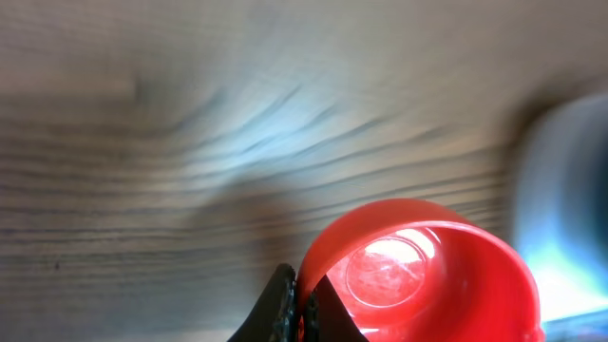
Input: How far do you reckon the point at x=444, y=184 is from the point at x=154, y=21?
A. 191 millimeters
B. 113 millimeters
Output: A. 191 millimeters
Input: How far do you reckon the point at x=218, y=214 is from the point at x=384, y=305?
A. 143 millimeters
B. 90 millimeters
Output: B. 90 millimeters
Input: How far do you reckon the point at x=568, y=72 is from the point at x=252, y=136?
A. 120 millimeters
B. 254 millimeters
Output: B. 254 millimeters
Input: How far away from the viewer does the point at x=444, y=184 sit?
A. 55 millimeters
B. 86 millimeters
C. 205 millimeters
D. 133 millimeters
Output: C. 205 millimeters
